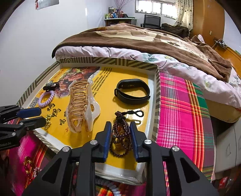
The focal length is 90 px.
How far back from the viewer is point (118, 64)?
0.745ft

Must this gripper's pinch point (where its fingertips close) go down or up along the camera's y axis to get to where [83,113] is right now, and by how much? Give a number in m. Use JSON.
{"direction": "up", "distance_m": 0.022}

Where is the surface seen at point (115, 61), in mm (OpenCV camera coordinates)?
(-10, -103, 224)

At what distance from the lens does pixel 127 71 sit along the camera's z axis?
22.8 centimetres

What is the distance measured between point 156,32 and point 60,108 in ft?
5.043

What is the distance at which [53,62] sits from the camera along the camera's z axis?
42.26 inches

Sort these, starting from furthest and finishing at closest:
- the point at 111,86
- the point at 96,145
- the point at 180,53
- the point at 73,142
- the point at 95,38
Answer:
1. the point at 95,38
2. the point at 180,53
3. the point at 111,86
4. the point at 73,142
5. the point at 96,145

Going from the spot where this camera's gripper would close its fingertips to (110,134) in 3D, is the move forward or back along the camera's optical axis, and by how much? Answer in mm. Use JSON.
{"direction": "back", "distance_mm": 35}

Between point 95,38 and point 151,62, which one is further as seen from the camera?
point 95,38

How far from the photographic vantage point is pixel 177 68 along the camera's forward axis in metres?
0.367

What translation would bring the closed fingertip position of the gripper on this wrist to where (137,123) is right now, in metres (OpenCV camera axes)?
(0.026, -0.001, 0.013)

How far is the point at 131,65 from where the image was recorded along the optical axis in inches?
8.64

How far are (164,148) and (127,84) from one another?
134mm

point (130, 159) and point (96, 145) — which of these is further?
point (130, 159)

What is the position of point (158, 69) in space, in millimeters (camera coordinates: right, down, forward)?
(82, -68, 179)

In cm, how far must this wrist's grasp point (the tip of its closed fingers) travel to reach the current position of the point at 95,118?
4.3

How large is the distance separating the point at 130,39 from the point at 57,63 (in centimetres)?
58.7

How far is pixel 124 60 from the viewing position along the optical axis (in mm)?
216

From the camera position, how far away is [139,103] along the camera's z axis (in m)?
0.160

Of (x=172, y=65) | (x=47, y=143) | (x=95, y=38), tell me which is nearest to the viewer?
(x=47, y=143)

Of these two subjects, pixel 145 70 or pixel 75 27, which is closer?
pixel 145 70

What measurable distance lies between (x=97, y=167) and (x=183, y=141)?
141mm

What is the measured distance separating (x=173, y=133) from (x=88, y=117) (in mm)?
133

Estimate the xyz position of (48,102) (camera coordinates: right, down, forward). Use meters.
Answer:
(-0.162, 0.002, 0.165)

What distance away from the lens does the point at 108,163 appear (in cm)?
10.5

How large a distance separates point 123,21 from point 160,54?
7.175ft

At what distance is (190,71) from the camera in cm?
35.2
